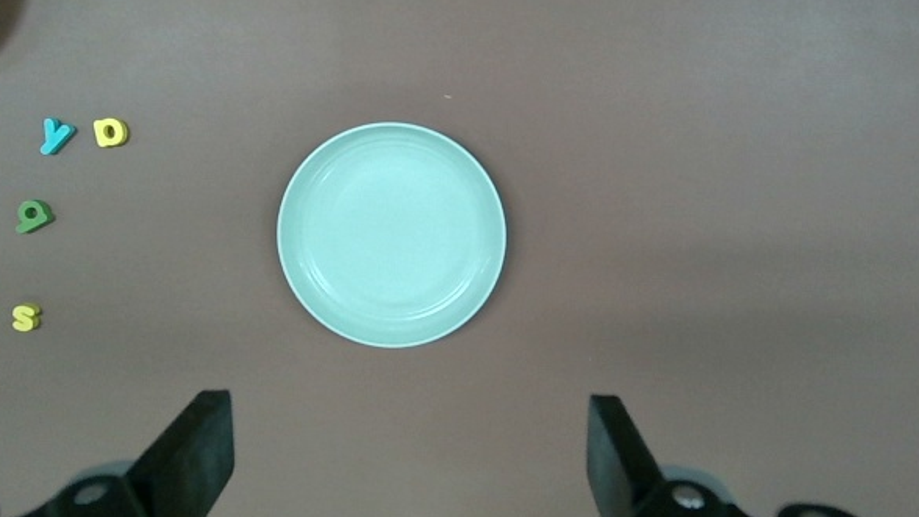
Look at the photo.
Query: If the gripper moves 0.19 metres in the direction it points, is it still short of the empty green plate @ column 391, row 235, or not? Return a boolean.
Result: true
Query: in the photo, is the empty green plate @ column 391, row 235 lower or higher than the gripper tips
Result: higher
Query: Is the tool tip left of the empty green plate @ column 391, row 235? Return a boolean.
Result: false
